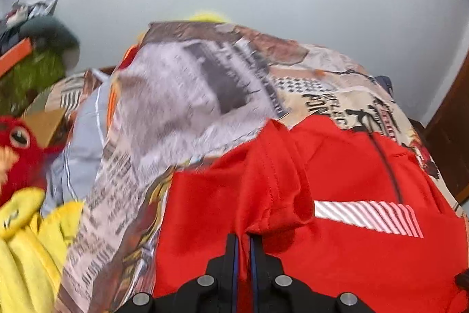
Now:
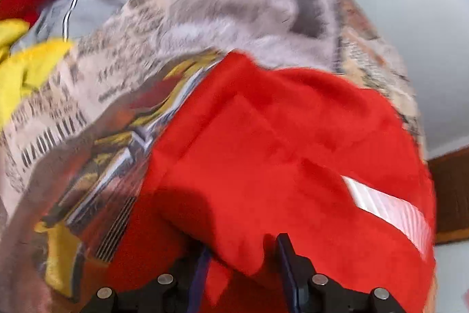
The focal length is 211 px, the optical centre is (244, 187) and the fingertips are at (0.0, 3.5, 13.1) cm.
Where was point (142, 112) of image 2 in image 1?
[144, 233]
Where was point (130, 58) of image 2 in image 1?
[123, 198]
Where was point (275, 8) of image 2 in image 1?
[198, 106]
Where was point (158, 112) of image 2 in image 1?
[153, 229]
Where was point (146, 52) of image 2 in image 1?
[131, 188]
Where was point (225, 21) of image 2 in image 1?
[172, 137]
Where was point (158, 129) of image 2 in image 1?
[155, 240]
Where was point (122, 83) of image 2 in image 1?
[125, 218]
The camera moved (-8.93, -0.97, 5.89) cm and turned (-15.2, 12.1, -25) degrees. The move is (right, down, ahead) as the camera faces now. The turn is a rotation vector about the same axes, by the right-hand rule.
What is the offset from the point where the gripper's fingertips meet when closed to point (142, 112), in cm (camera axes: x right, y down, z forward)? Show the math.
Match in image 1: (144, 233)
Lens distortion: too large to triangulate
Depth ≈ 14.2 cm
Right of the camera ≈ -7.9 cm
Down from the camera ≈ -5.8 cm
Offset = (right, down, depth) - fingertips = (-7.9, -5.8, 14.2) - (0.0, 3.5, 13.1) = (-7.9, -9.3, 1.1) cm
Would closing now pinch that exact spot? no
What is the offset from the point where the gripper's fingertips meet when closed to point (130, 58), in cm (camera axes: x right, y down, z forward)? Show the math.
Match in image 1: (123, 198)
Lens distortion: too large to triangulate
Depth ≈ 15.0 cm
Right of the camera ≈ -10.8 cm
Down from the camera ≈ -12.2 cm
Offset = (right, down, depth) - fingertips = (-10.8, -12.2, 15.0) - (0.0, 3.5, 13.1) = (-10.8, -15.7, 1.9) cm
Would closing now pinch that exact spot? no
